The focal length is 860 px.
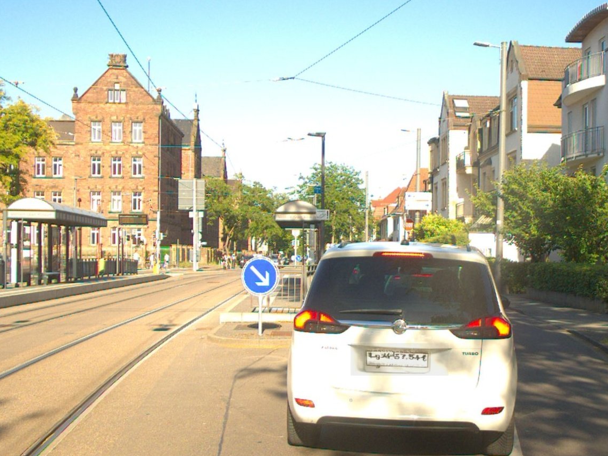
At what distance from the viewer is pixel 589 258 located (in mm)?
28601

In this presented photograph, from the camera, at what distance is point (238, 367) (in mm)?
11600

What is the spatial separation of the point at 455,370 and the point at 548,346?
9551mm

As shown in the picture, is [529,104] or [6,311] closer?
[6,311]

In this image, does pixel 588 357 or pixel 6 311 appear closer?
pixel 588 357

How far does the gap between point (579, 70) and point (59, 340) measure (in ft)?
91.2

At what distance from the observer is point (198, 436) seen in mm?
7390

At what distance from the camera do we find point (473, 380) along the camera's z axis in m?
6.15

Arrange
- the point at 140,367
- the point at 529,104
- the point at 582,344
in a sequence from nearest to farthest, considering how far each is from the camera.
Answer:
the point at 140,367, the point at 582,344, the point at 529,104

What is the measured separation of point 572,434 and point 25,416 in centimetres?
513

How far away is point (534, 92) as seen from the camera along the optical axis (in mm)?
49359

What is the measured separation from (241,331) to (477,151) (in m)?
50.8

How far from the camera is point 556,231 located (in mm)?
29939

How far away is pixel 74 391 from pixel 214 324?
9190 millimetres

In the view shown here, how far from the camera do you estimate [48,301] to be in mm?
27700

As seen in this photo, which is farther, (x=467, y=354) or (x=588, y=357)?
(x=588, y=357)

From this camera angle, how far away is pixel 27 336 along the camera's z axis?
53.3 ft

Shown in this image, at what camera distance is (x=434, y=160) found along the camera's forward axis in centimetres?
7479

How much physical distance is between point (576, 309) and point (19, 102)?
43526 mm

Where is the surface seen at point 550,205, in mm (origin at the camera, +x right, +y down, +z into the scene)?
(8648, -758, 29666)

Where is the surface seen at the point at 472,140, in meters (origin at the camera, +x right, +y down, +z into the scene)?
(13.00, -6.46, 65.77)

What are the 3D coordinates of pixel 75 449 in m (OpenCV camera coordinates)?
(-1.81, 1.67, 6.91)

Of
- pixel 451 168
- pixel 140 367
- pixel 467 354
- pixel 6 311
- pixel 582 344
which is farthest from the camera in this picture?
pixel 451 168
